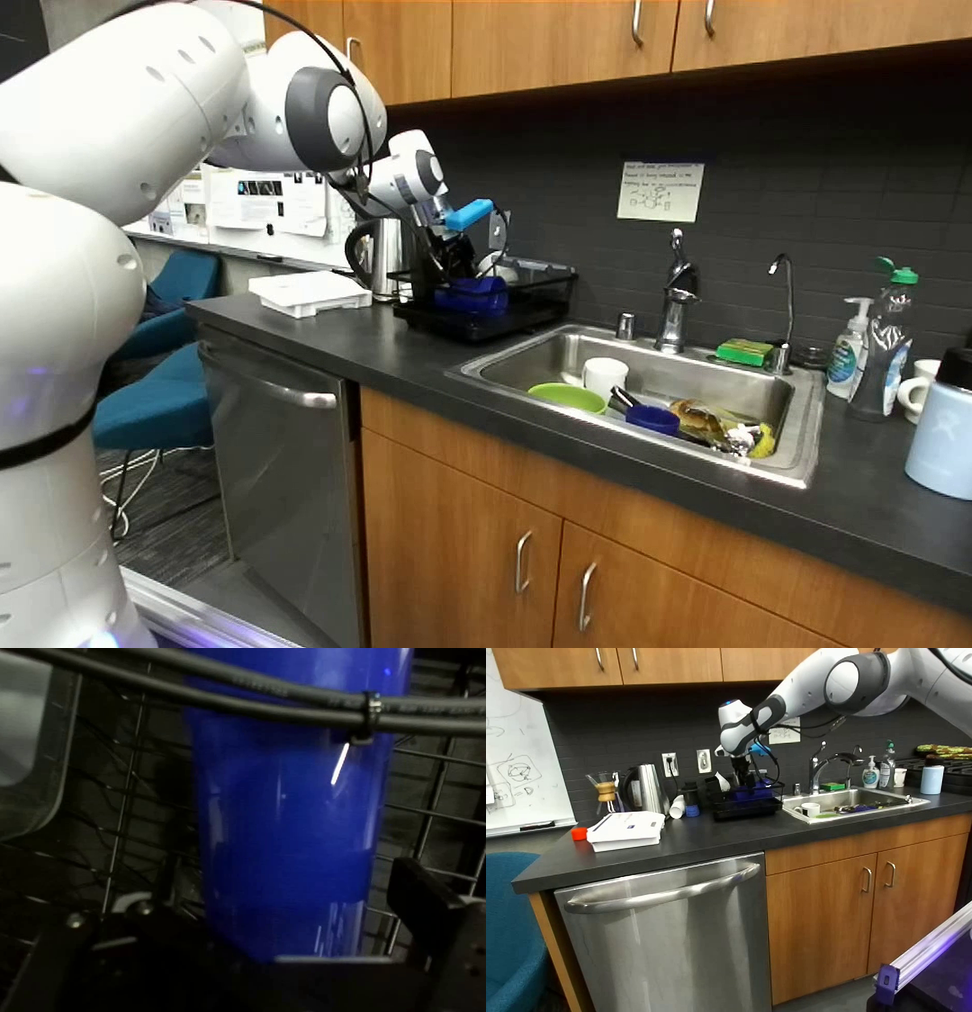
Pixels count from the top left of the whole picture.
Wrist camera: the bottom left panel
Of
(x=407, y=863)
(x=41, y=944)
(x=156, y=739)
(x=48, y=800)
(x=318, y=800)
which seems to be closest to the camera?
(x=41, y=944)

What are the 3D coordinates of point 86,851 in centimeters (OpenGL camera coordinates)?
(-11.0, -1.5, -25.9)

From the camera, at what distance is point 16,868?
10.70 inches

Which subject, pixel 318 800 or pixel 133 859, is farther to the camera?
pixel 133 859

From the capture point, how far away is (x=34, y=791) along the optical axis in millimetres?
161

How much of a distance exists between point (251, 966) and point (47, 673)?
11.4 cm

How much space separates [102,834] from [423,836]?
19.7 cm

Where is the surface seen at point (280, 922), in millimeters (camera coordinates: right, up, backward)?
(14, -34, -141)

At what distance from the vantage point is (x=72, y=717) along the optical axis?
0.591ft

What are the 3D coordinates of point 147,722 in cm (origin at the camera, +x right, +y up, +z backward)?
(-6.1, 6.9, -24.0)

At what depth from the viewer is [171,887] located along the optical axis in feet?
0.415

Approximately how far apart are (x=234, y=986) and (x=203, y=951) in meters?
0.013

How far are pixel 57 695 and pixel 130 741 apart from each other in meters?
0.082

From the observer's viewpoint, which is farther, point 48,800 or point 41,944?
point 48,800

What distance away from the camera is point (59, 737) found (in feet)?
0.563

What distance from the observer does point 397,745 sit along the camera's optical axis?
8.32 inches

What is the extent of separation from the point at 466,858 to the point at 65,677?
217 millimetres

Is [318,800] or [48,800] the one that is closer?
[318,800]

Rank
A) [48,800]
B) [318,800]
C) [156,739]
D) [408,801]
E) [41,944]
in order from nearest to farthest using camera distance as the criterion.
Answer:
[41,944]
[318,800]
[48,800]
[408,801]
[156,739]

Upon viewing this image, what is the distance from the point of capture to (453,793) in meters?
0.208

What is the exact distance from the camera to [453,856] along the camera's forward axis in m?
0.210

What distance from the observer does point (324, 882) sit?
0.443 ft

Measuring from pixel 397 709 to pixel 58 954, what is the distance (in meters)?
0.105
